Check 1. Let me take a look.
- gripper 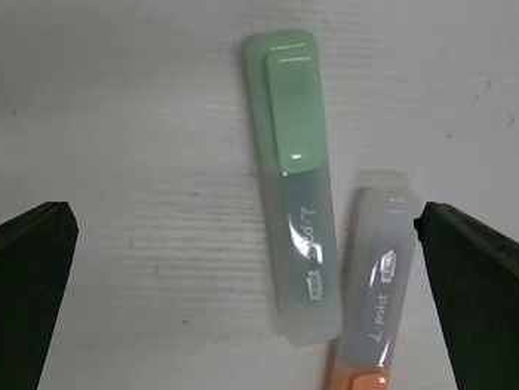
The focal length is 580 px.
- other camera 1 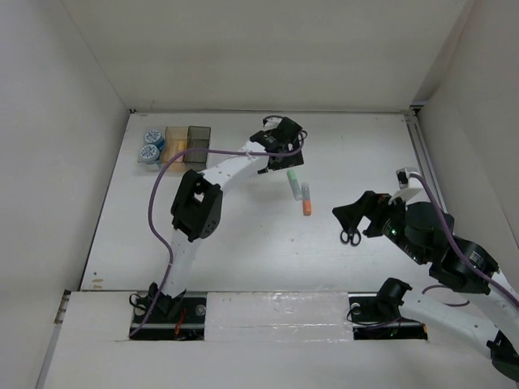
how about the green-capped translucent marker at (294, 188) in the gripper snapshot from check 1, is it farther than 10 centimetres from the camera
Yes.
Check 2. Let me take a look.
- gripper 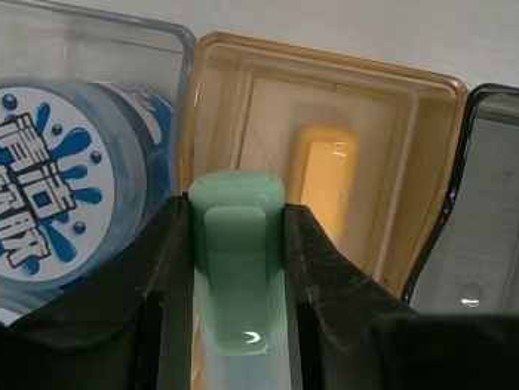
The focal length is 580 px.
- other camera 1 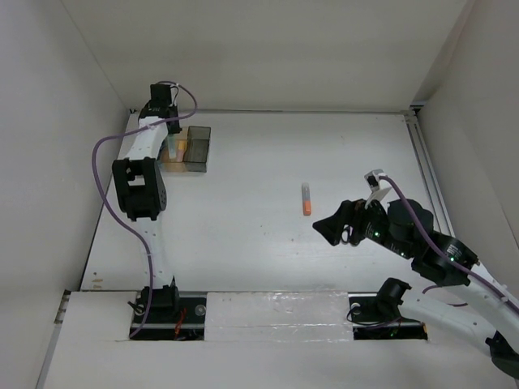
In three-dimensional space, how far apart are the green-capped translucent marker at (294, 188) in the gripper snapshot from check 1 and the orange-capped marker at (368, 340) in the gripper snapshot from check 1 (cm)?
7.4
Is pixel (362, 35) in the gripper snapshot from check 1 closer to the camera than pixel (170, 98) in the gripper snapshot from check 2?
Yes.
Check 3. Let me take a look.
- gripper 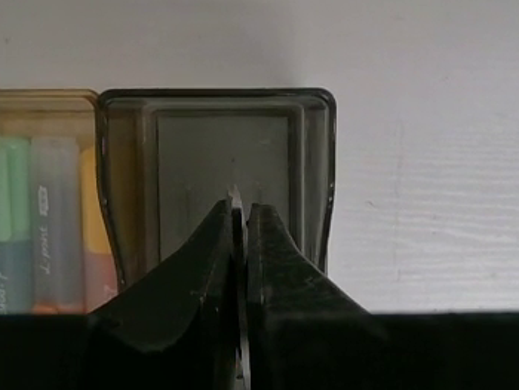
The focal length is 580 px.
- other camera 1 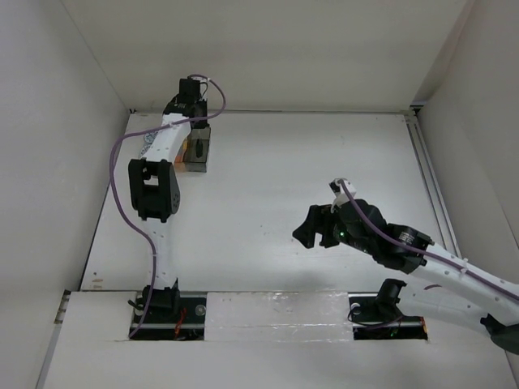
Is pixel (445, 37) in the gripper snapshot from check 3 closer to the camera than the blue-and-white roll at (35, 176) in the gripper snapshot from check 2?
No.
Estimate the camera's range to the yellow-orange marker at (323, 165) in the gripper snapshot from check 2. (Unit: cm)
22.0
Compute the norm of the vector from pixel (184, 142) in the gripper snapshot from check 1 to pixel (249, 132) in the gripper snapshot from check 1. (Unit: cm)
2.3
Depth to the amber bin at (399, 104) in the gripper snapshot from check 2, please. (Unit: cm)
22.4
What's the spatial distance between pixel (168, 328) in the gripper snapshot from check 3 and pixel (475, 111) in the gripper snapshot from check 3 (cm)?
21.3
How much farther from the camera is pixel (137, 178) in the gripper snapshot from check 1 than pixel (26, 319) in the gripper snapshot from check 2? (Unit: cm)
12.0
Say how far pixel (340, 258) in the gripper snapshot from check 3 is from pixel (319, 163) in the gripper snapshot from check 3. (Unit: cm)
7.5
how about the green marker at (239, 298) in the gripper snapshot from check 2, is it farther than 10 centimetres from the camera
Yes.
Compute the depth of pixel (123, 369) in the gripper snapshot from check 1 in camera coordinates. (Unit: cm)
22.6
